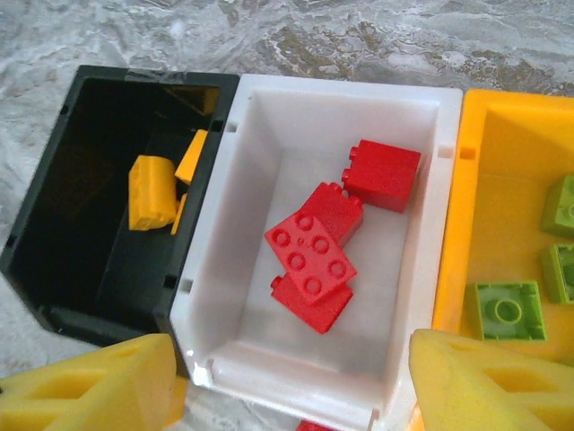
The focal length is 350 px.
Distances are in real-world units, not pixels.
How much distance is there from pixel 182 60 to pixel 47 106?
0.148m

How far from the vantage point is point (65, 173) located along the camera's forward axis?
23.0 cm

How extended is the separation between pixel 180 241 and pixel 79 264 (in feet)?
0.393

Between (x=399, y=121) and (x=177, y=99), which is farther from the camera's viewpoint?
(x=177, y=99)

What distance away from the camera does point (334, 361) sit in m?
0.224

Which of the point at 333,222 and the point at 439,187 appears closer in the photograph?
the point at 439,187

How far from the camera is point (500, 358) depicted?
72 millimetres

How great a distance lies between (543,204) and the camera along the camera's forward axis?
217mm

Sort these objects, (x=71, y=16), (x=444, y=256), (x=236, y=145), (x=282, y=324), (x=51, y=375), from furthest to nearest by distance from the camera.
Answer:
(x=71, y=16) > (x=282, y=324) > (x=236, y=145) > (x=444, y=256) > (x=51, y=375)

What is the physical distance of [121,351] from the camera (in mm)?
80

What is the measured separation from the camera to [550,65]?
0.799ft

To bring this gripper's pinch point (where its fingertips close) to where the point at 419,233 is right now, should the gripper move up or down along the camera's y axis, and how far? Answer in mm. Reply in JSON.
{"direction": "up", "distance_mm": 27}

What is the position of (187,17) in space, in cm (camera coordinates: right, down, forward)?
(-9.6, -19.0, 33.2)

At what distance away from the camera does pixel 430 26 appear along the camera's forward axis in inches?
10.72

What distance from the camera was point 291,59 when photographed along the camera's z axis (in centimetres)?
29.3

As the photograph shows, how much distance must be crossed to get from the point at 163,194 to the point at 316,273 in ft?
0.430

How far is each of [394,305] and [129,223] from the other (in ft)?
0.693

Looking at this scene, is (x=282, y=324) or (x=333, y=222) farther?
(x=282, y=324)

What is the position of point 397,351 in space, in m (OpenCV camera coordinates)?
(0.053, 0.066, 0.169)

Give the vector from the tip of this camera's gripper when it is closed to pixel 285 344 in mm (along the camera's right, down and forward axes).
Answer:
(-3, 50, 140)

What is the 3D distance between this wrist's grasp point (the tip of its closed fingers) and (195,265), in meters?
0.098

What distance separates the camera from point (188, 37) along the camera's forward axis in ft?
1.068

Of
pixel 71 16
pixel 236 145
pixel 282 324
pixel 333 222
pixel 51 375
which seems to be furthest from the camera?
pixel 71 16

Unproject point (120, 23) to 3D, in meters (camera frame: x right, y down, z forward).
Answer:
(-0.169, -0.194, 0.350)

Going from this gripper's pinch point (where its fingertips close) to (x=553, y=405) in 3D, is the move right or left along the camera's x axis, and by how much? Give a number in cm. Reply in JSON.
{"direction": "right", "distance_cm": 4.3}

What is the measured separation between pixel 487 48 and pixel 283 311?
0.242m

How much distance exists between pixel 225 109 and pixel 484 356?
17.4 cm
